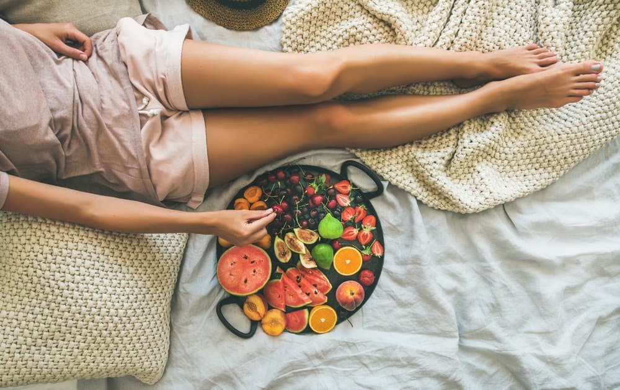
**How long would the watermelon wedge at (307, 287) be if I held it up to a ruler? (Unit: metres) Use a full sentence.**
Physically, the watermelon wedge at (307, 287) is about 0.12 meters in length.

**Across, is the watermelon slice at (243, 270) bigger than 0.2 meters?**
nope

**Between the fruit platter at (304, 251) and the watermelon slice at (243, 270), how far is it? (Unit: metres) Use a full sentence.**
The distance separating the watermelon slice at (243, 270) and the fruit platter at (304, 251) is roughly 0.15 meters.

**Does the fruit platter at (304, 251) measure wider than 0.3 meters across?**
yep

